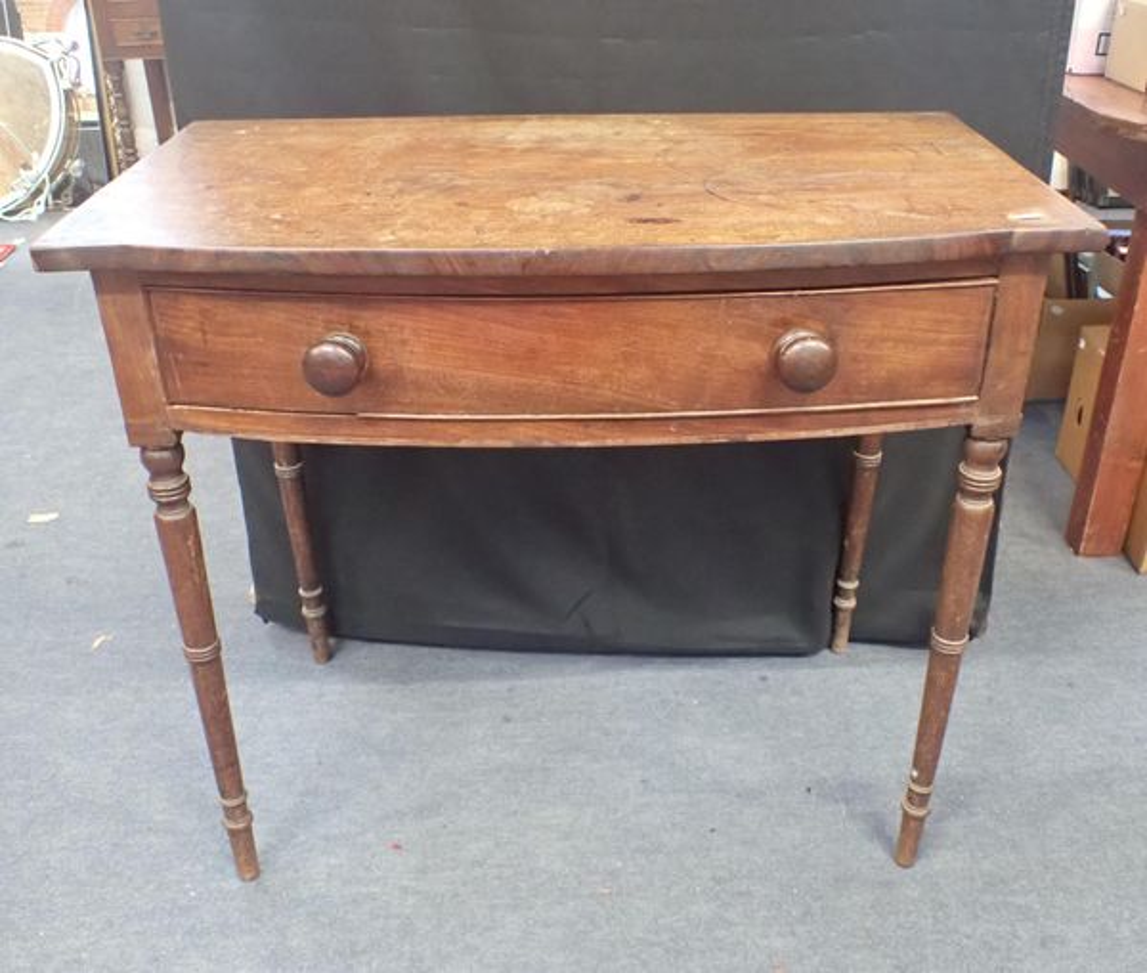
distant one of the cardboard box located at (1081, 398), the drawer front located at (580, 350) = cardboard box
larger by longest dimension, the drawer front located at (580, 350) vs the bow fronted table located at (570, 314) = bow fronted table
measured depth of the bow fronted table located at (570, 314) (meters) = 1.46
